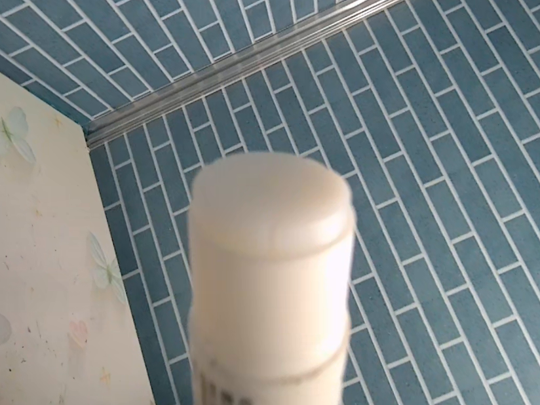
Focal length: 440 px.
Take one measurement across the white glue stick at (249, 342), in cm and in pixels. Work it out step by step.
Real size: about 2.1 cm
Edge pixels: (190, 342), (347, 342)
Size in pixels = 347 - 190 = 157 px
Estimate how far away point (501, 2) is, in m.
0.77
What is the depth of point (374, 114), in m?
0.76
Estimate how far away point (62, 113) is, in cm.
75.6
